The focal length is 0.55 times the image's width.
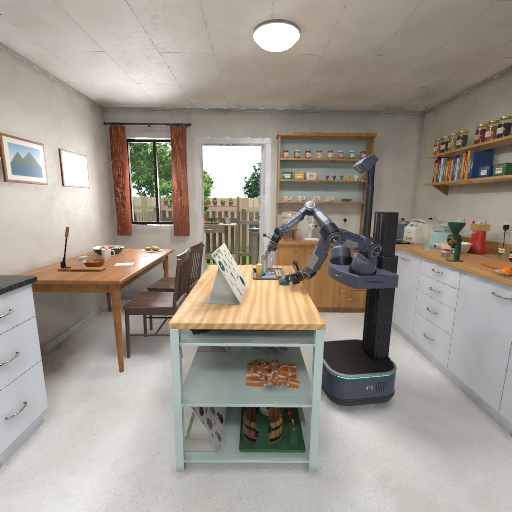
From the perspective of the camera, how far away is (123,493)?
1330mm

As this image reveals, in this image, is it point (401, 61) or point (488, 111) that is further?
point (488, 111)

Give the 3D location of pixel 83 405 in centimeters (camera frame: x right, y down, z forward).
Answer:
(-111.8, 96.9, 189.5)

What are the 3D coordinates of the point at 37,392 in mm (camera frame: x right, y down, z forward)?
(-1231, 769, 1647)

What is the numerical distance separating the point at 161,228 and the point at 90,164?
40.75 inches

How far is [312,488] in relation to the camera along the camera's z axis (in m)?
1.363

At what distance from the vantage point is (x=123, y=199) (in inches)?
140.21

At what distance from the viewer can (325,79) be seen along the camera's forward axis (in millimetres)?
2621

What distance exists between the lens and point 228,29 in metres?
1.873

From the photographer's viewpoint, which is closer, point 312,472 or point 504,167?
point 312,472

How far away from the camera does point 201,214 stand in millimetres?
3700

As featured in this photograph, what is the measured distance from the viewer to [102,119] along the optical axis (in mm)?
3460

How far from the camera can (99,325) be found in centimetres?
310.1

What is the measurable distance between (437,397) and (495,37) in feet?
8.002

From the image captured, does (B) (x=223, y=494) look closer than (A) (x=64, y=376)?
Yes

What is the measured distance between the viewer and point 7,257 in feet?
7.035

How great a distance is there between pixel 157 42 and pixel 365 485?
2912mm

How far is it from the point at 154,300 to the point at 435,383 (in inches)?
91.05

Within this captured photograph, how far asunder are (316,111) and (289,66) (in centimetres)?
120.1

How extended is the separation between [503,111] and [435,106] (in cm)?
100.3

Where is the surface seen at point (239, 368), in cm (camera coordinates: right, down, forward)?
(-9.5, 64.5, 167.6)

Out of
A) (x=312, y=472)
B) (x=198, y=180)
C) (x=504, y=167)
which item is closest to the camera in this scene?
(x=312, y=472)

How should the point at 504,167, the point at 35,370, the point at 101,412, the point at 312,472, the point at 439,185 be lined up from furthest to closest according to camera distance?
the point at 439,185
the point at 504,167
the point at 101,412
the point at 35,370
the point at 312,472
